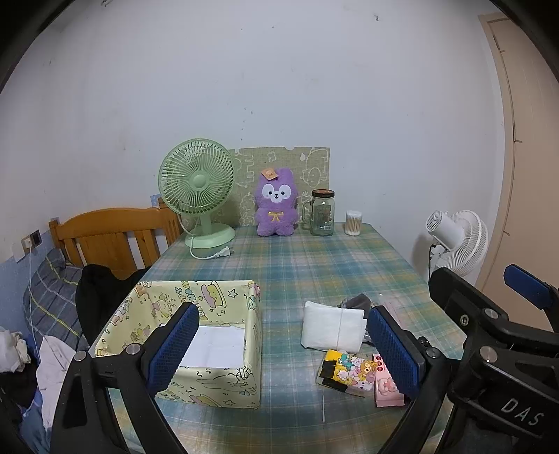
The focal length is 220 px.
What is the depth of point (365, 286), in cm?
43.3
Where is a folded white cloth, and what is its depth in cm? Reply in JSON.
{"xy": [332, 330], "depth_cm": 27.8}
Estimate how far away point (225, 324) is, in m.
0.320
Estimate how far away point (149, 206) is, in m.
0.731
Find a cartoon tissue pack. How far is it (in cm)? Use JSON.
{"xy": [349, 372], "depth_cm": 23.2}
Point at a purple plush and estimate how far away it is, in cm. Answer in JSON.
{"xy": [276, 206], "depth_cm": 66.0}
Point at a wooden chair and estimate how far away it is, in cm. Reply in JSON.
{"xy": [115, 238], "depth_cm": 75.4}
